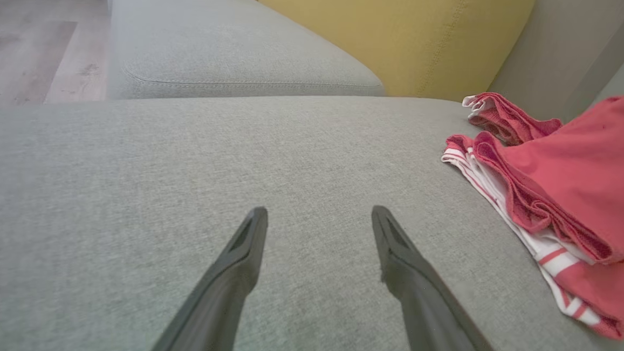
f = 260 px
Question: what is distance of the spot at pixel (431, 251) to the camera
(Unit: centimeters) Use a full sentence.
Answer: Measured from the camera, the spot at pixel (431, 251) is 15.8 centimeters away.

Question: Does the camera see the spot at pixel (216, 211) from a shorter distance than the spot at pixel (457, 87)?
Answer: Yes

Question: Please give distance of the spot at pixel (345, 231) from the spot at pixel (457, 87). (Unit: centimeters) Use a full sentence.
Answer: The vector from the spot at pixel (345, 231) to the spot at pixel (457, 87) has a length of 68.2 centimeters.

Question: Is the camera more than 30 centimeters away from the spot at pixel (487, 292)?
Answer: No

Question: does the spot at pixel (228, 311) exceed 10 centimeters in distance from the camera
Answer: No

Question: How far off is the spot at pixel (216, 43) from whoever took this picture, in centimeters? Use a full sentence.
Answer: The camera's distance to the spot at pixel (216, 43) comes out to 49.8 centimeters.

Question: Give the 3D distance separating the spot at pixel (228, 311) and the spot at pixel (431, 251). (Unit: centimeters) Use a full sentence.
Answer: The actual distance between the spot at pixel (228, 311) and the spot at pixel (431, 251) is close to 13.3 centimeters.

